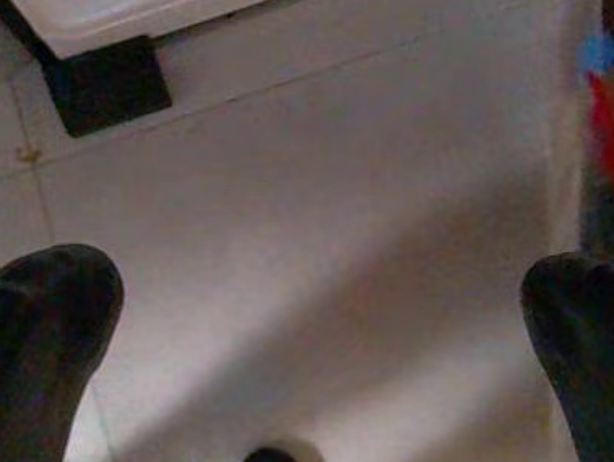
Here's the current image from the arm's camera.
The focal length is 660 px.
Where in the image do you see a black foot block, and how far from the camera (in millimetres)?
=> (109, 85), 651 millimeters
